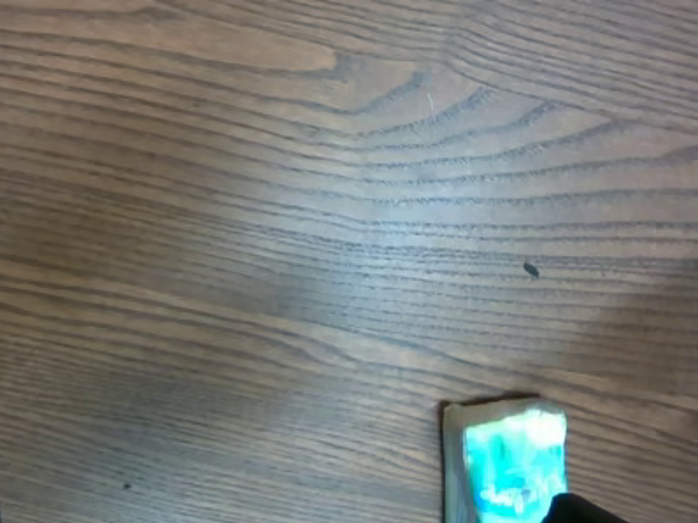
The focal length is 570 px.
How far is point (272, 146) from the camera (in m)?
0.256
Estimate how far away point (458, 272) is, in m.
0.267
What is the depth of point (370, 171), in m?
0.259
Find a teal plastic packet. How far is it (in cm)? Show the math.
Location: (502, 436)
Endpoints: (445, 485), (564, 483)
Apparent size = sqrt((564 - 445)**2 + (485 - 483)**2) = 119 px
Real size ~ 5.1 cm
Distance from the camera = focal length * real size / apparent size = 570 * 5.1 / 119 = 24.4 cm
